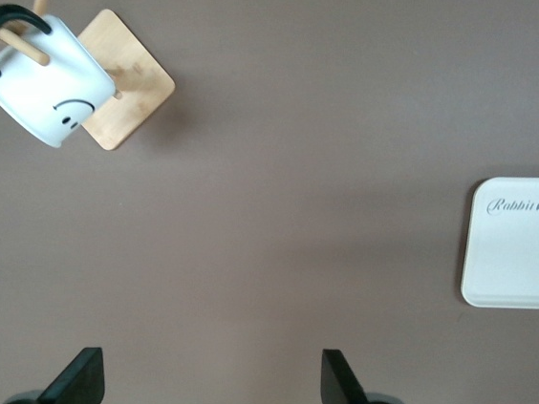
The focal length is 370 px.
gripper lateral delta to the cup:
Left: 15 cm
the black handle offset from fingertips:
Left: 17 cm, up: 22 cm, forward: 14 cm
vertical gripper jog to the cup in wrist frame:
Up: 17 cm
camera-to-cup distance:
33 cm
